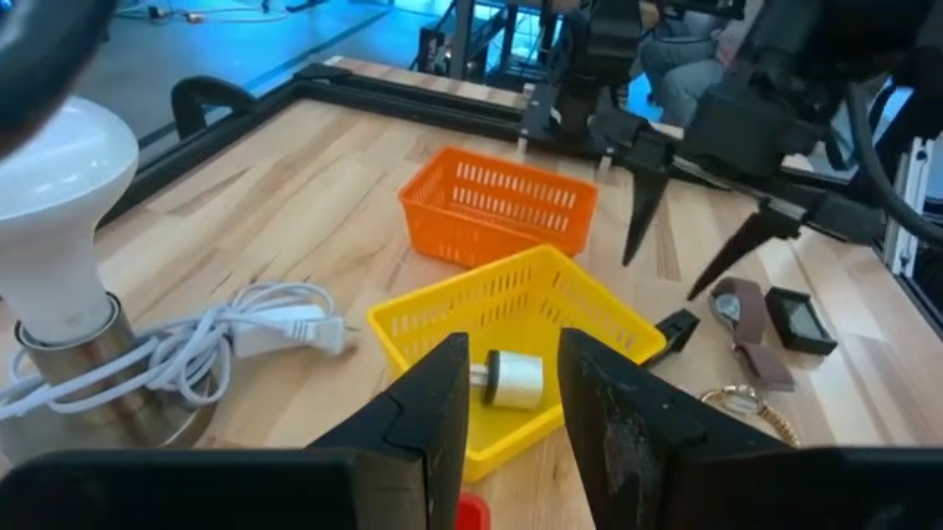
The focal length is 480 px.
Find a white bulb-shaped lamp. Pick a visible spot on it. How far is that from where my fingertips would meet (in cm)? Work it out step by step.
Where the fingertips would meet: pixel (519, 353), depth ≈ 11.0 cm
White bulb-shaped lamp: pixel (67, 174), depth ≈ 16.9 cm
Forward = object depth - fingertip depth = 16.9 - 11.0 = 5.9 cm
Right of the fingertips ≈ -15.6 cm
Down from the fingertips ≈ -5.3 cm
Straight-line distance = √(forward² + right² + down²) = √(5.9² + (-15.6)² + (-5.3)²) = 17.5 cm
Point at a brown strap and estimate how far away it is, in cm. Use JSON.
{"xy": [768, 370], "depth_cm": 34.0}
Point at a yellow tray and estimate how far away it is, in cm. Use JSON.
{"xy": [528, 295], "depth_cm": 36.8}
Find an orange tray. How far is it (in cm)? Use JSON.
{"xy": [489, 206], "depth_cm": 47.5}
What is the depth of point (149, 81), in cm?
266.9
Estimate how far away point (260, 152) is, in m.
0.521
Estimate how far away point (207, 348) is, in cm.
26.7
